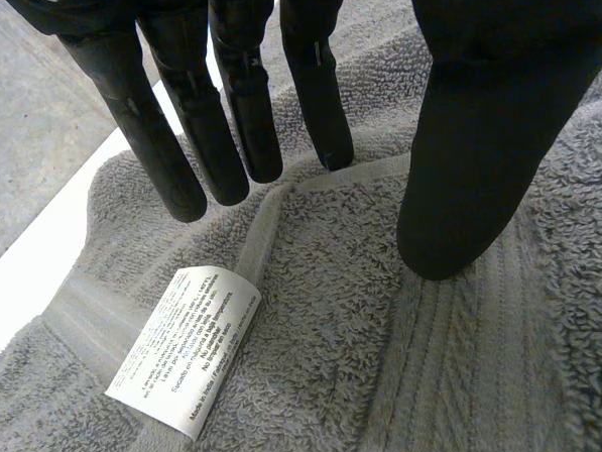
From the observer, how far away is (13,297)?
1.352 ft

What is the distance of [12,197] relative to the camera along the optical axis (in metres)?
0.511

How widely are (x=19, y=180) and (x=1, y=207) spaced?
0.041 meters

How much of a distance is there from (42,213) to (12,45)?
211 millimetres

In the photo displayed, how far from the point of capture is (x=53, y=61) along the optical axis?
0.528 m

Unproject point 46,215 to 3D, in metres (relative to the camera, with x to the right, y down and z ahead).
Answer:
(-0.329, -0.014, 0.512)

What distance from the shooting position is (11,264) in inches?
18.46

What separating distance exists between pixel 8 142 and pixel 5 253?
0.141m

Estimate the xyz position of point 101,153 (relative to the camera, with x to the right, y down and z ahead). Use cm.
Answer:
(-27.7, -10.0, 55.0)

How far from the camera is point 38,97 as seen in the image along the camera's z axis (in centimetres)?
52.0

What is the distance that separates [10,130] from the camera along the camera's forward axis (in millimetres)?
504

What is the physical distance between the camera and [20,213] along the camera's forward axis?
1.696 ft

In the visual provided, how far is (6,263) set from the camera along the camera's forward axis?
18.91 inches

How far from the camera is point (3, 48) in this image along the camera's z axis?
0.493 m

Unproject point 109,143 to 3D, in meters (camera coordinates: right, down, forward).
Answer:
(-0.270, -0.116, 0.559)
